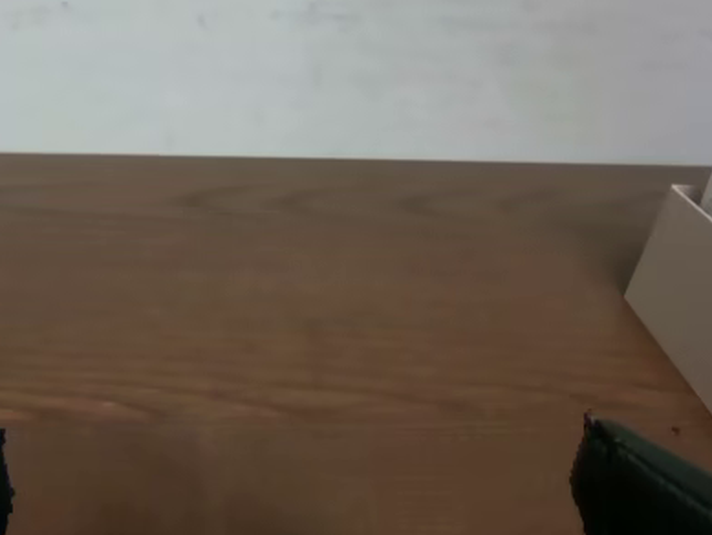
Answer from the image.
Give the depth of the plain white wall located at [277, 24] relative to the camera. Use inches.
21 inches
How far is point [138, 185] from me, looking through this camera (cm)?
53 centimeters
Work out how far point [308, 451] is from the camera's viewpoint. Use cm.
31 centimeters
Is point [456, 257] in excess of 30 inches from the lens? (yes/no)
no
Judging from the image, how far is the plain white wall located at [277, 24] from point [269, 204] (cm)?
17 centimeters
